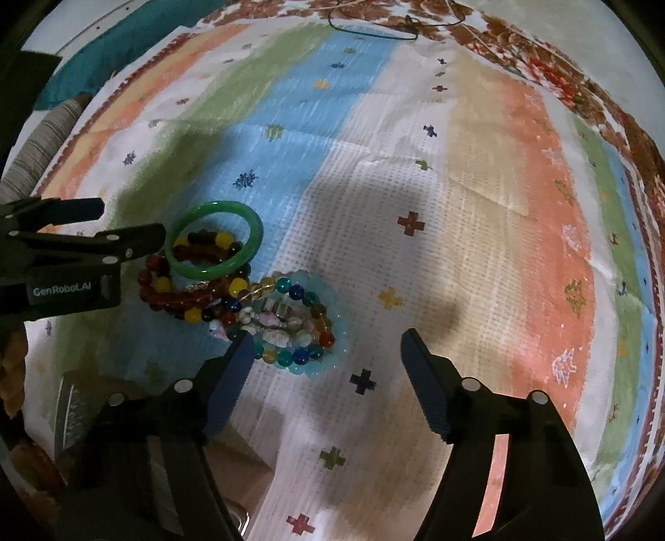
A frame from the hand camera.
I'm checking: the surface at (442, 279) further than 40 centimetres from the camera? No.
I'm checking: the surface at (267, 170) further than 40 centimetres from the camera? No.
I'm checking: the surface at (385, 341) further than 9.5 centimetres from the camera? Yes.
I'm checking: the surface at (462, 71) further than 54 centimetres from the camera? No.
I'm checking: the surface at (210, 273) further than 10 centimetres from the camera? Yes.
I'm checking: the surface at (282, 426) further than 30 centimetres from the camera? No.
